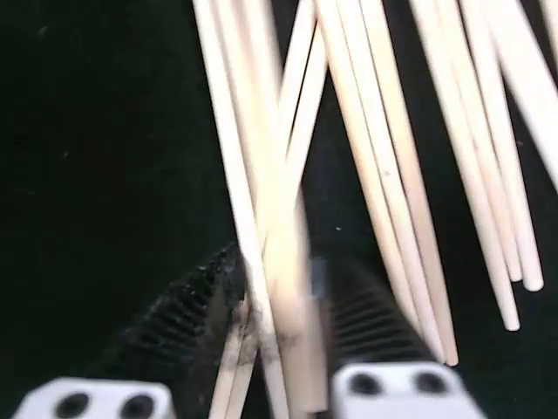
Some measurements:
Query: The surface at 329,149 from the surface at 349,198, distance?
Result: 1.7 centimeters
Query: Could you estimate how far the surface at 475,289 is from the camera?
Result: 13.8 centimeters
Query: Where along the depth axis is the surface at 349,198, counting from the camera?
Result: 12.5 centimeters
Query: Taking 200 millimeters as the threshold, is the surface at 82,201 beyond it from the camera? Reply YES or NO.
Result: NO
